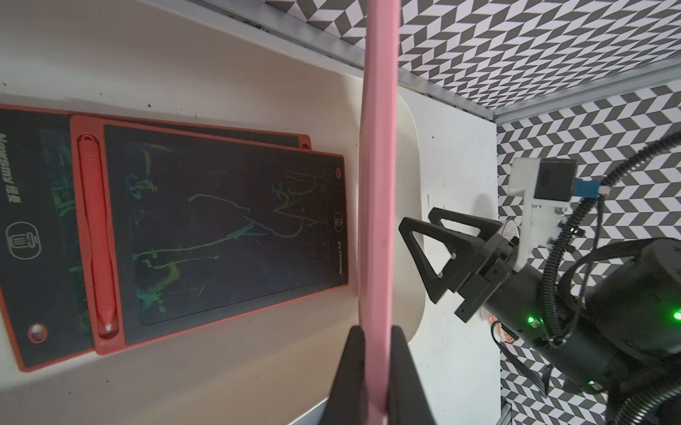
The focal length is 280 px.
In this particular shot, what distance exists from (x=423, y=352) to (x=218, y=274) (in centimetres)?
41.5

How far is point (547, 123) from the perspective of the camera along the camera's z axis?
0.673m

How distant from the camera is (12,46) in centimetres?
14.6

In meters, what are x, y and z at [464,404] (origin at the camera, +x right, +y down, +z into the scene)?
(0.261, 0.380, 0.590)

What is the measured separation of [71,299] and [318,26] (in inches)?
12.74

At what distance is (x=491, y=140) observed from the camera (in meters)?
0.691

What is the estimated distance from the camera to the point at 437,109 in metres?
0.509

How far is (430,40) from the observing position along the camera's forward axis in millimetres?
390

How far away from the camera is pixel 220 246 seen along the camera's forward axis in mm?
218

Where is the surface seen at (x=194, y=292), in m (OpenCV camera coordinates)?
(-0.110, 0.057, 0.205)

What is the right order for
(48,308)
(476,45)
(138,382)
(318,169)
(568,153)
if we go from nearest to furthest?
(48,308) < (138,382) < (318,169) < (476,45) < (568,153)

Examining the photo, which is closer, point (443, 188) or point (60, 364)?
point (60, 364)

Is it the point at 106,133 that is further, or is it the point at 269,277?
the point at 269,277

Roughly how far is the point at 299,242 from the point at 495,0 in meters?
0.342

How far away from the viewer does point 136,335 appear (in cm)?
17.8

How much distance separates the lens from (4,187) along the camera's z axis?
0.476 feet

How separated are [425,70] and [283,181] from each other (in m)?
0.348

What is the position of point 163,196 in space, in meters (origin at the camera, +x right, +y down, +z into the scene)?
(-0.126, -0.010, 0.193)

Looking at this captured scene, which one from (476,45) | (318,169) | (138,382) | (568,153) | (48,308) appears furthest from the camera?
(568,153)

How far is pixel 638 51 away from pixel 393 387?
2.336 ft

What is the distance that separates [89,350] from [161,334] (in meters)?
0.039

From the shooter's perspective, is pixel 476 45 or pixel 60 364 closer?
pixel 60 364

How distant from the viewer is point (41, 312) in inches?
6.03
